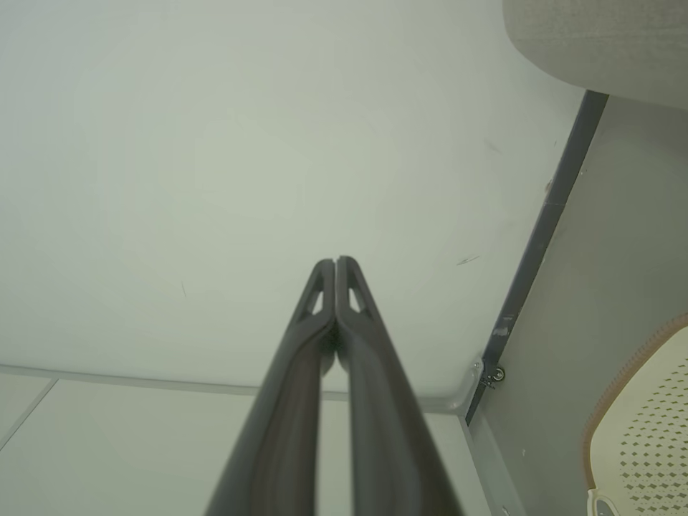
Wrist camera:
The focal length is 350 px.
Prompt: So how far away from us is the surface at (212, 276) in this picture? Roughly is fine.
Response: 88 cm.

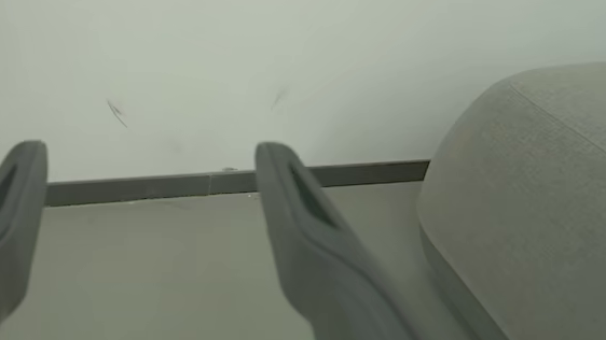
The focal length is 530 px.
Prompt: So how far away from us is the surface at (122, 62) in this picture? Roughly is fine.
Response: 78 cm.

